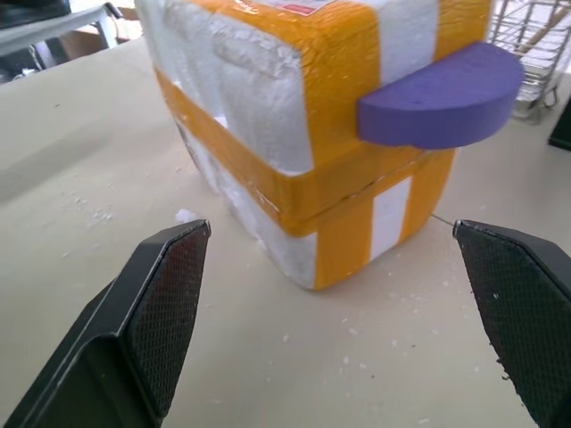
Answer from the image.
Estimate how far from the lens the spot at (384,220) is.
255 mm.
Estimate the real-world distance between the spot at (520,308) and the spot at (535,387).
15 mm.
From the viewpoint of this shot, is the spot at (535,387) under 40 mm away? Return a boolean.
False
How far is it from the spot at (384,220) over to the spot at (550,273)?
190 mm.
